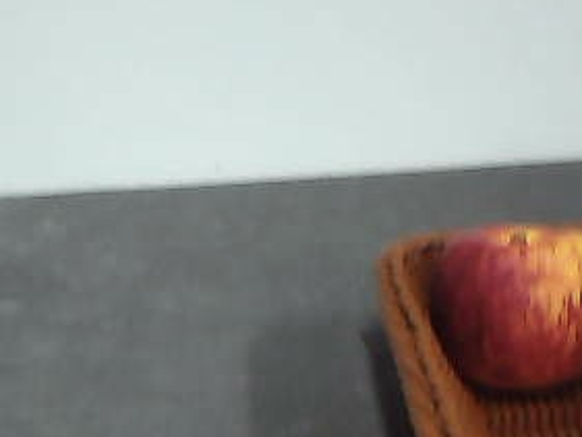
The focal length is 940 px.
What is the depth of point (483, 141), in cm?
72.1
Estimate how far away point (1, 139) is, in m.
0.72
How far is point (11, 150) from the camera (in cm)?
72.8
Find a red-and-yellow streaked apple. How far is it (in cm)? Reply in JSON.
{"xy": [518, 290], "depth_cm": 38.0}
